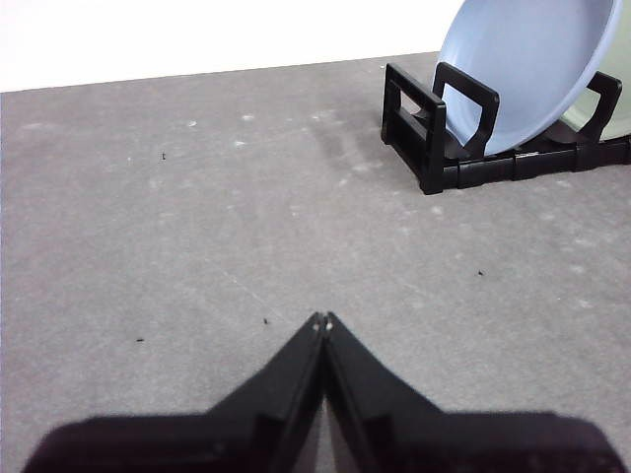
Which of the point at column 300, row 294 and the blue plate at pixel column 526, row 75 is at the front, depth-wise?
the point at column 300, row 294
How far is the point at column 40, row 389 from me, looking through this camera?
0.234 meters
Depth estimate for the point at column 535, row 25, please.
0.389 meters
